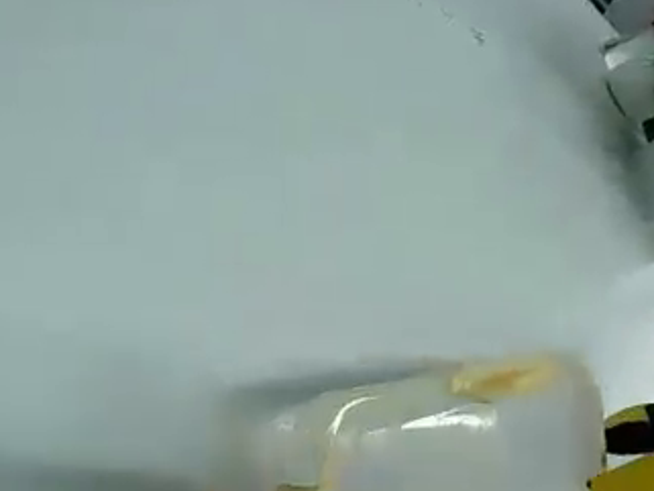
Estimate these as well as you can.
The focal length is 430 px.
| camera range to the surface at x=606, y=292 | 14.0 in |
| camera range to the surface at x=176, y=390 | 6.6 in |
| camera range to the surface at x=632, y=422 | 7.5 in |
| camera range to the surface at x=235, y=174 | 8.4 in |
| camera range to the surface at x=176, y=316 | 7.0 in |
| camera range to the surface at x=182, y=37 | 8.8 in |
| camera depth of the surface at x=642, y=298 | 15.9 in |
